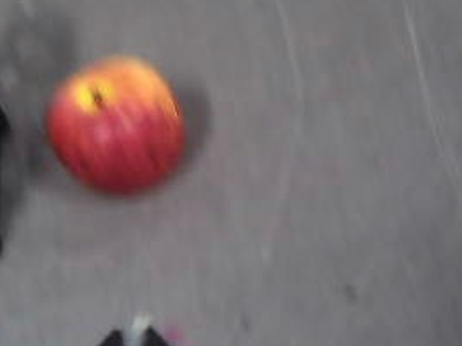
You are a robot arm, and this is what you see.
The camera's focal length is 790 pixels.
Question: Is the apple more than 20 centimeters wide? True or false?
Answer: false

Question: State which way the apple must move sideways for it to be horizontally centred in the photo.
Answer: right

